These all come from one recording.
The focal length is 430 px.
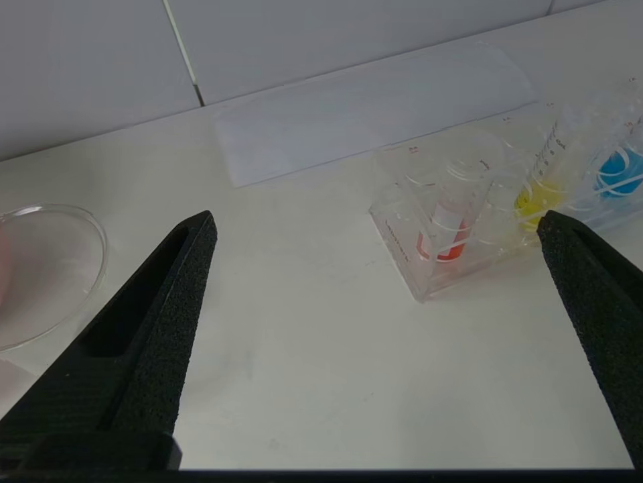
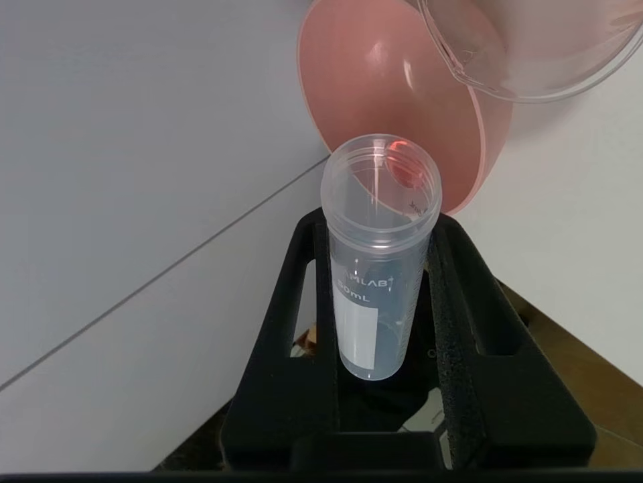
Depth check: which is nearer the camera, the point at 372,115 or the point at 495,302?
The point at 495,302
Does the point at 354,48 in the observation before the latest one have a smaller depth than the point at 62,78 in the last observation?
No
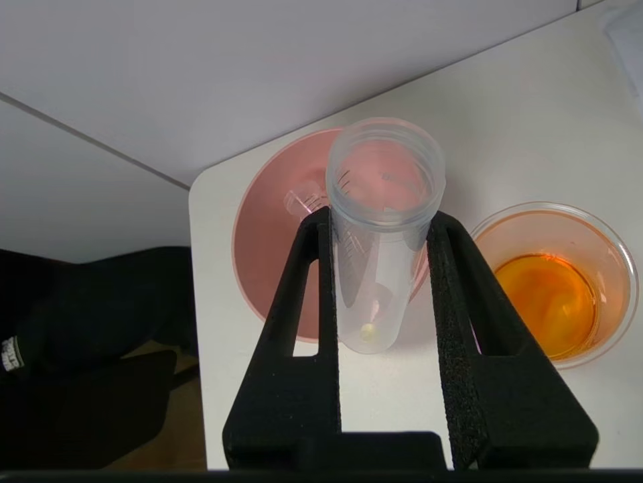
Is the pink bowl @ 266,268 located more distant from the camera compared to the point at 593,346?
Yes
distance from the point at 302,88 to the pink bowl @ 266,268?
Approximately 155 millimetres
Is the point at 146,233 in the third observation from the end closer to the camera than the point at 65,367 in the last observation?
Yes
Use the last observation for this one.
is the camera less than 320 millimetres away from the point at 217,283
No
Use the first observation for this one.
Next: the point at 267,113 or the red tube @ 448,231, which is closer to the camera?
The red tube @ 448,231
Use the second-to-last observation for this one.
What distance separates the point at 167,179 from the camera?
Approximately 358 millimetres
